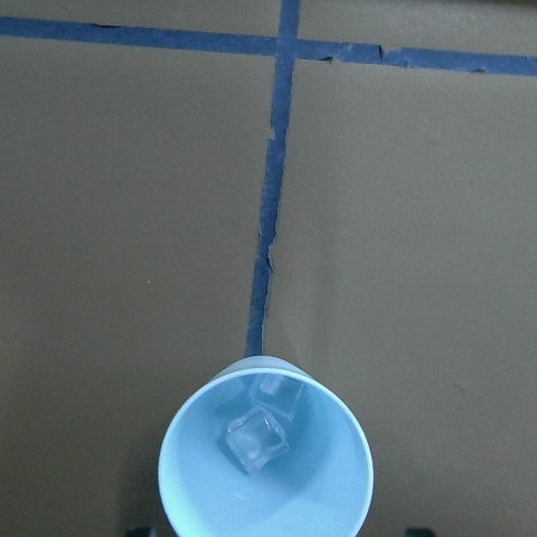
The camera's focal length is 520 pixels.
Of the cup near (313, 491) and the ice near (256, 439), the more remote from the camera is the ice.
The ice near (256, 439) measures 3 centimeters across.
